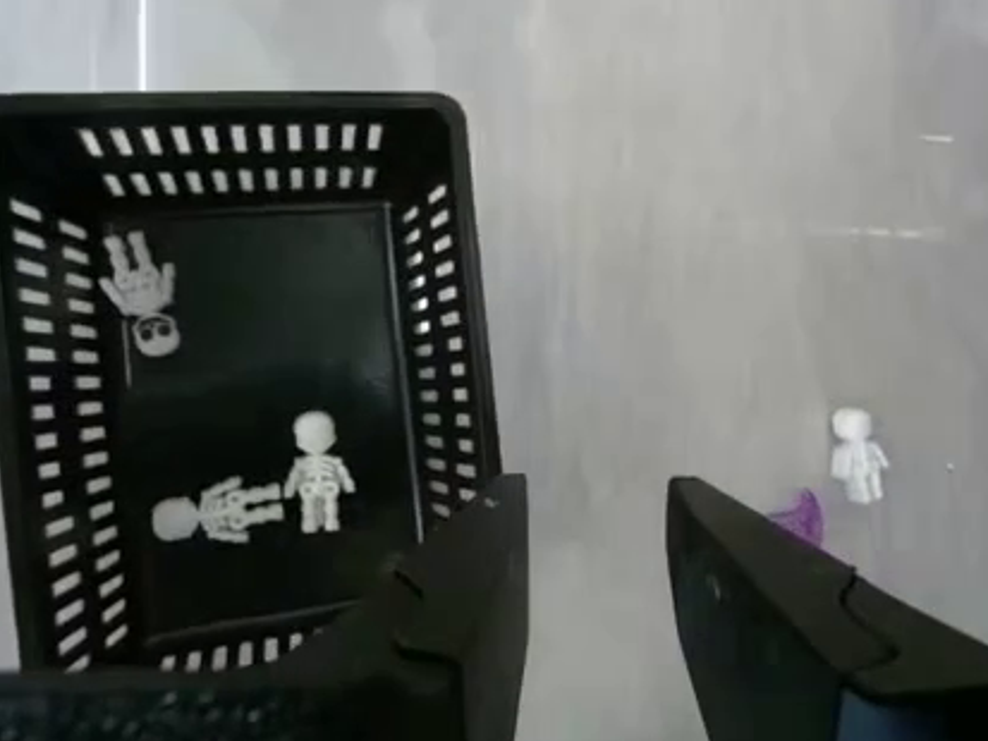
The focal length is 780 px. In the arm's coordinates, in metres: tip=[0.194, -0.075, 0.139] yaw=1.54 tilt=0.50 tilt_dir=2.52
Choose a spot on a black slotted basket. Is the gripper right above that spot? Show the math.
Black slotted basket: pixel (22, 393)
Spot straight below the gripper: (451, 466)
Error right in the picture ≈ -0.101 m
Error up in the picture ≈ 0.019 m
Picture right, in the arm's axes = (cos(yaw), sin(yaw)) = (cos(1.54), sin(1.54)) = (0.031, 1.000)
Picture up, in the arm's axes = (-sin(yaw), cos(yaw)) = (-1.000, 0.031)
Move = error right · picture right + error up · picture up = -0.101 · (0.031, 1.000) + 0.019 · (-1.000, 0.031) = (-0.022, -0.100) m
New position = tip + move = (0.194, -0.075) + (-0.022, -0.100) = (0.172, -0.175) m
Length of the move = √((-0.022)² + (-0.100)²) = 0.102 m
Lined up (within 0.02 m)? 0.102 ≥ 0.02, so no
